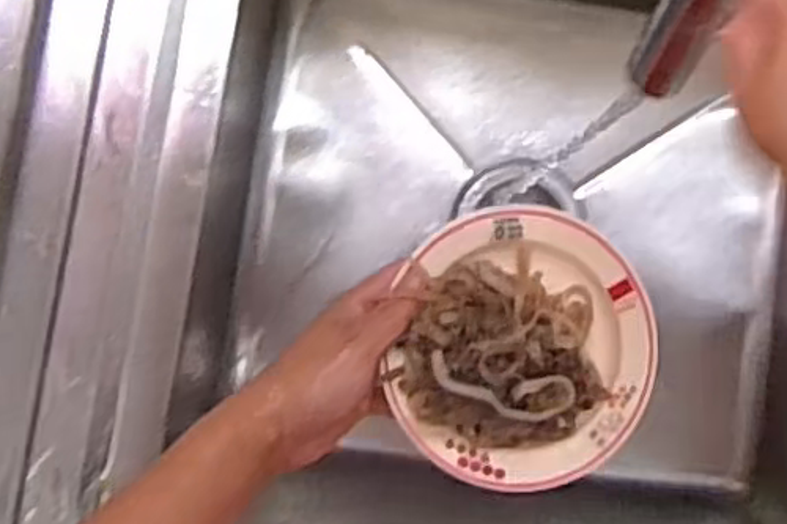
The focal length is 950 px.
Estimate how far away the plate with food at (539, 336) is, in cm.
51.7
